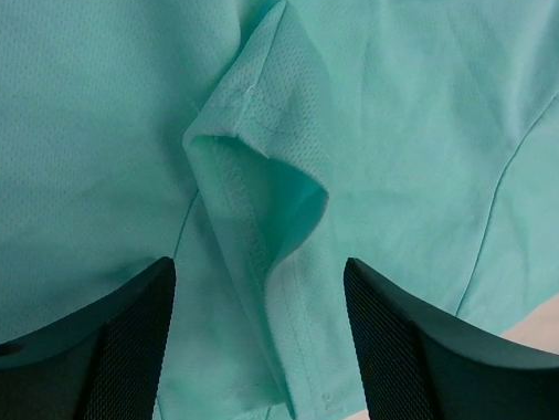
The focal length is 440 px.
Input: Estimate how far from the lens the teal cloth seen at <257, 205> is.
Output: 0.155m
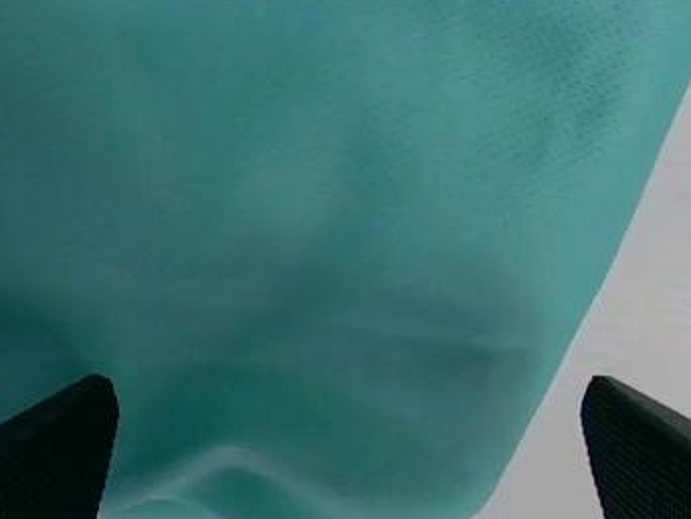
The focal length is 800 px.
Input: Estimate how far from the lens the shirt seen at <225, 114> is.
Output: 0.133m
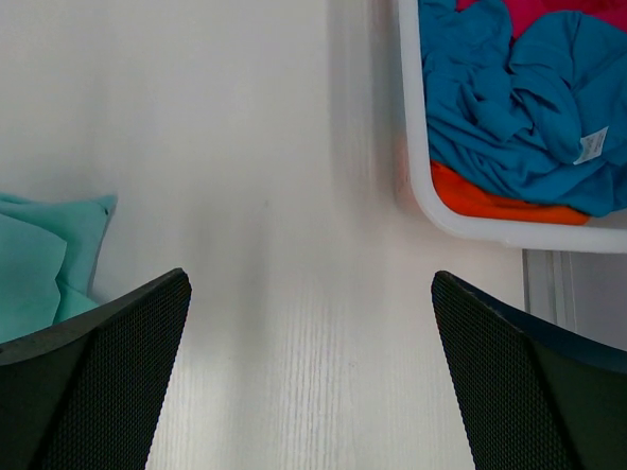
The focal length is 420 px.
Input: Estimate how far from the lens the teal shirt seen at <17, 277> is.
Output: 0.253m
